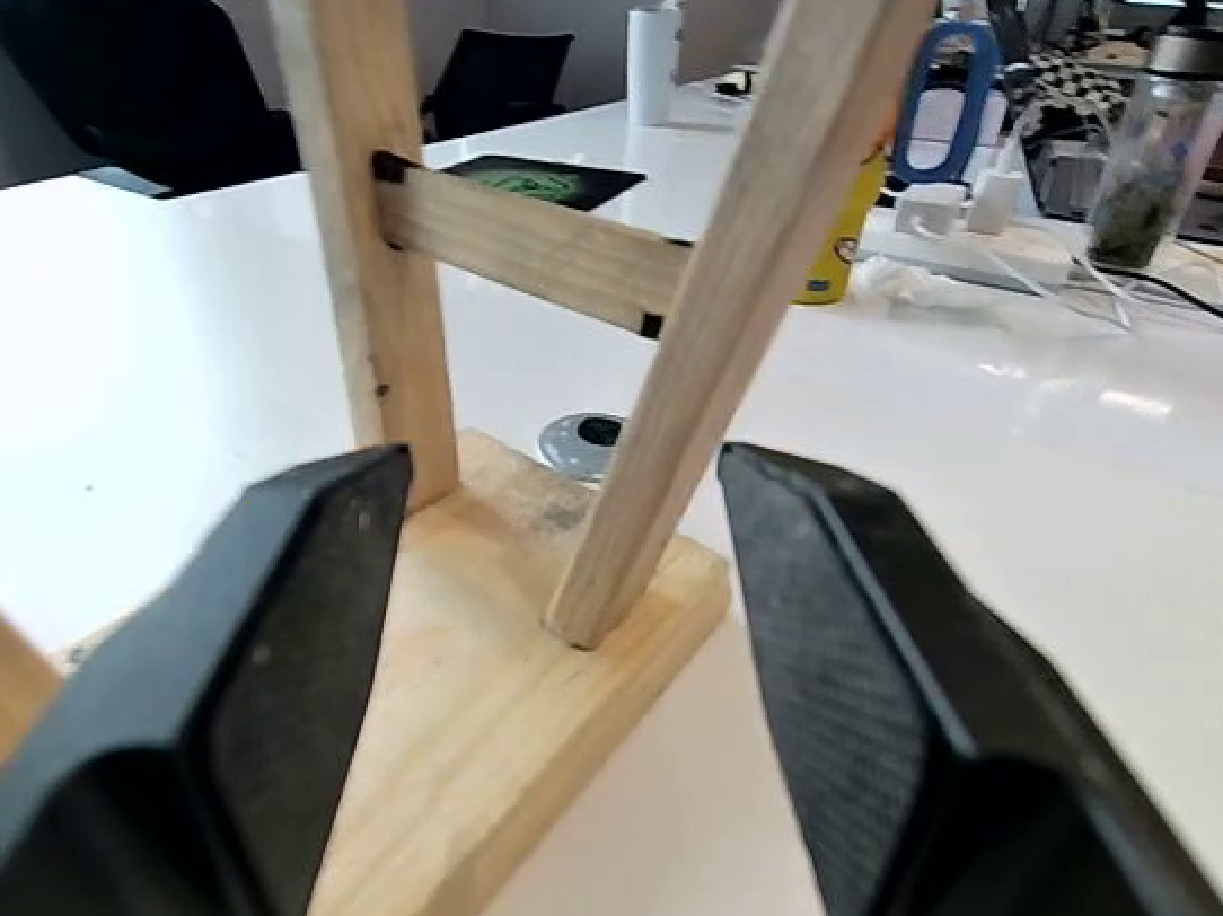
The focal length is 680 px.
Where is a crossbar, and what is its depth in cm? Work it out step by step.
Pixel: (524, 240)
Opposite edges: (504, 286), (535, 196)
Size in pixels = √((535 - 504)² + (286 - 196)²) = 95 px
True size ≈ 2.4 cm
Distance from the camera = focal length × true size / size in pixels = 680 × 2.4 / 95 = 17.2 cm
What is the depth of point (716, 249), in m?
0.121
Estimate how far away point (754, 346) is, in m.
0.129
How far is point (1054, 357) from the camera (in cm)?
43.6
